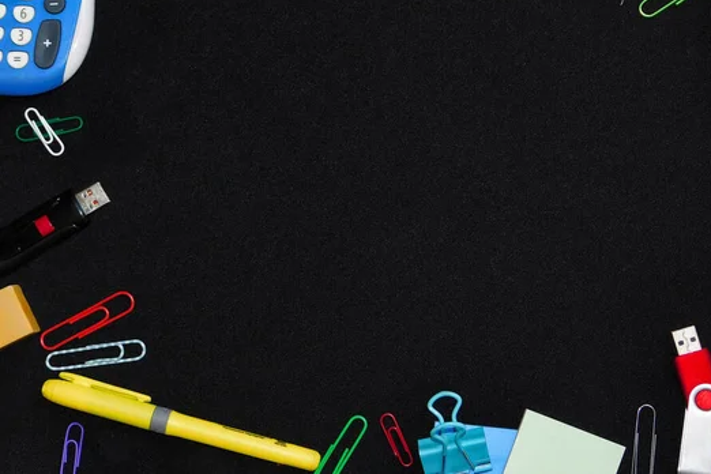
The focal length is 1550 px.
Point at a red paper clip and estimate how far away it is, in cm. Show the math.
Pixel: (85, 315)
Edge pixels: (41, 345), (132, 297)
Apparent size = sqrt((132 - 41)^2 + (345 - 297)^2) = 103 px
Real size: about 5.0 cm
Depth = focal length * real size / apparent size = 1550 * 5.0 / 103 = 75.2 cm
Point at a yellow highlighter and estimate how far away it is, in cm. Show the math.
Pixel: (170, 421)
Edge pixels: (42, 386), (318, 465)
Apparent size = sqrt((318 - 42)^2 + (465 - 386)^2) = 287 px
Real size: about 13.7 cm
Depth = focal length * real size / apparent size = 1550 * 13.7 / 287 = 74.0 cm
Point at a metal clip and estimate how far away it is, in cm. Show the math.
Pixel: (98, 360)
Edge pixels: (45, 362), (146, 349)
Apparent size = sqrt((146 - 45)^2 + (362 - 349)^2) = 102 px
Real size: about 5.0 cm
Depth = focal length * real size / apparent size = 1550 * 5.0 / 102 = 76.0 cm
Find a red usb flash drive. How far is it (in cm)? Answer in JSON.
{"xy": [696, 369], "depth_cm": 74.4}
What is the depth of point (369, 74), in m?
0.762
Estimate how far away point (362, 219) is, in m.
0.759
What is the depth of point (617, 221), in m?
0.757
